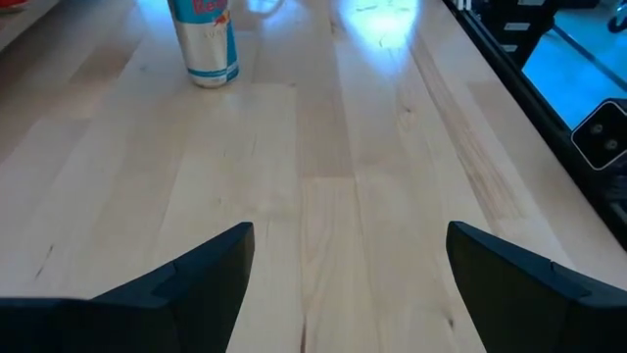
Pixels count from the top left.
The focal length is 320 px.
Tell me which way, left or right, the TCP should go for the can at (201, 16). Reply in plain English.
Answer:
I'm going with left.
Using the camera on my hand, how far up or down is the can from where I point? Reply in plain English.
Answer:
A correction of 0.096 metres up.
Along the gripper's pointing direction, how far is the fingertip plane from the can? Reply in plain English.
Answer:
Estimated 0.210 metres.
